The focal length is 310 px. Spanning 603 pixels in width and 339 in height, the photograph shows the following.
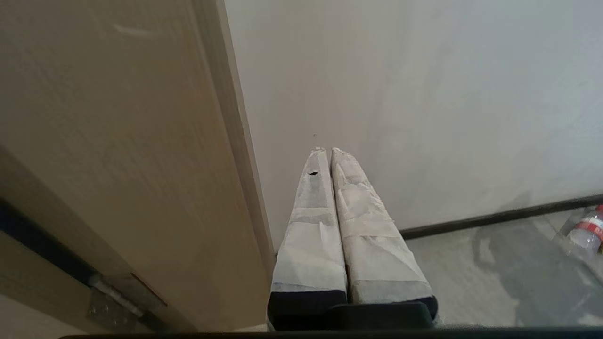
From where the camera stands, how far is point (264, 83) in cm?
42.0

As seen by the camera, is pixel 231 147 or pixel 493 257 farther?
pixel 493 257

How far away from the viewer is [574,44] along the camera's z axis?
47.3 centimetres

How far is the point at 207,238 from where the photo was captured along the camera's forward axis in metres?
0.395

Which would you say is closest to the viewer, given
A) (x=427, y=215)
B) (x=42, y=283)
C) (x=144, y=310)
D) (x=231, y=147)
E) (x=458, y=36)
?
(x=231, y=147)

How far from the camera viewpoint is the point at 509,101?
0.539 m

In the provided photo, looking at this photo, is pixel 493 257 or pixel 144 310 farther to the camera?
pixel 493 257

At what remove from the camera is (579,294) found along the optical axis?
75.5cm

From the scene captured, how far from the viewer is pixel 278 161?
1.778 feet

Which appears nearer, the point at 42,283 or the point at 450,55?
the point at 42,283

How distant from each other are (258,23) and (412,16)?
0.196 meters

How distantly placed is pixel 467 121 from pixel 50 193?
60.9 centimetres

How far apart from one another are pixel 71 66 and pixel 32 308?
278mm

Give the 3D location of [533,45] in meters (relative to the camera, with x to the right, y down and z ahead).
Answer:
(0.347, -0.193, 0.460)

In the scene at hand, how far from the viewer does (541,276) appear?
786mm

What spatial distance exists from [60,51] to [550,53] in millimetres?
620

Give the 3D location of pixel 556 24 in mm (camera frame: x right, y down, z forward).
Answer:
(364, -216, 441)

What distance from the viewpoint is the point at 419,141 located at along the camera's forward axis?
0.575 m

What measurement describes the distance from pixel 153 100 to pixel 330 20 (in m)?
0.242

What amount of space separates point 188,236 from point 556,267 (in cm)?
92.4

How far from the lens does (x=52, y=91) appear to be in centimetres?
21.0

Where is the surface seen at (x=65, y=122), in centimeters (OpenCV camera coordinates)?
(-17.7, -3.9, 22.9)

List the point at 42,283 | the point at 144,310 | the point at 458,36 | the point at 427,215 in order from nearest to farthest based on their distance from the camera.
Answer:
the point at 42,283 → the point at 458,36 → the point at 144,310 → the point at 427,215
